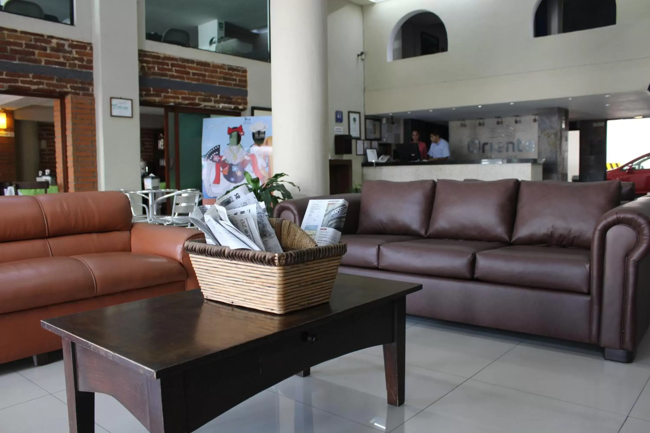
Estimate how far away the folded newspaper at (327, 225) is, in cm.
211.5
